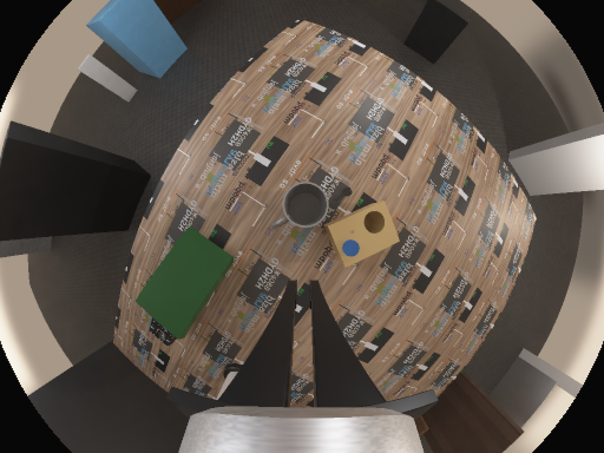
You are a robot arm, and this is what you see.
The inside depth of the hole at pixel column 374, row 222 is 73 millimeters.
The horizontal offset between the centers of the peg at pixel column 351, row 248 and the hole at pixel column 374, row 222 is 66 millimeters.
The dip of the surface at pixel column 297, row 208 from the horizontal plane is 1°.
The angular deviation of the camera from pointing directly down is 2°.
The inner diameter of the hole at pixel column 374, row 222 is 42 millimeters.
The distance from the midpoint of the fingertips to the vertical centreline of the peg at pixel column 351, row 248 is 85 millimeters.
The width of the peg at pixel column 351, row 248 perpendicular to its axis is 30 millimeters.
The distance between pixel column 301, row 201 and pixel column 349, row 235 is 134 millimeters.
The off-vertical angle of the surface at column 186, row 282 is 57°.
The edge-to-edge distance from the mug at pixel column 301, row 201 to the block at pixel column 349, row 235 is 16 millimeters.
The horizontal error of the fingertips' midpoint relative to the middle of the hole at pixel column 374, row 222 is 136 millimeters.
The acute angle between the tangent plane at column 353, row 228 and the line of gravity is 89°.
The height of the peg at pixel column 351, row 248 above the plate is 9 millimeters.
